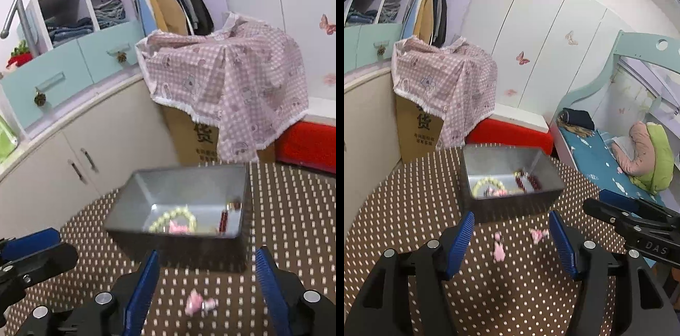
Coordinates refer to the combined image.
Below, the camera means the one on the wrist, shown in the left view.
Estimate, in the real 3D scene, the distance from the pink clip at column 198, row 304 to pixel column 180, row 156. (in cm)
Roughly 112.2 centimeters

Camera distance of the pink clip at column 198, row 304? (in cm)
Roughly 18.1 centimeters

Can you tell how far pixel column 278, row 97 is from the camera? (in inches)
Roughly 37.7 inches

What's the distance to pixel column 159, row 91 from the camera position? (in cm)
Roughly 100.7 centimeters

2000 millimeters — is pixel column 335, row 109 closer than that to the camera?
Yep

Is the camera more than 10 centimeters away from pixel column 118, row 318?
Nope

